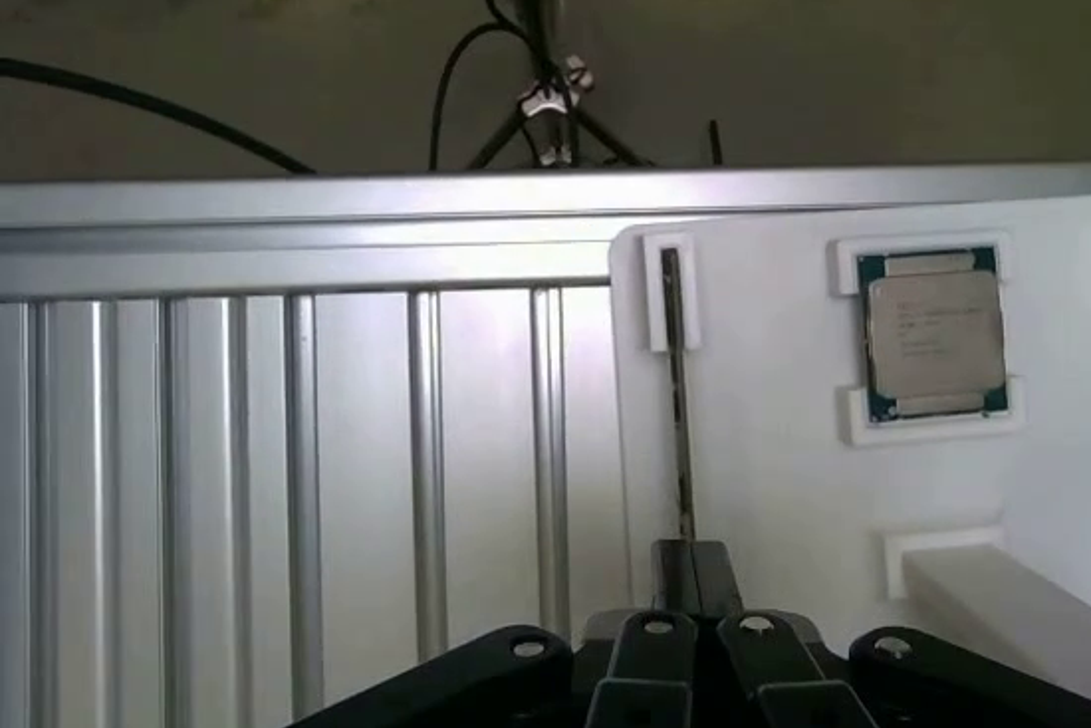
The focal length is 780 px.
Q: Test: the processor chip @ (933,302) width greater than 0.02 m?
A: yep
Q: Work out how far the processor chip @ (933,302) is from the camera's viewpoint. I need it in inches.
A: 9.4
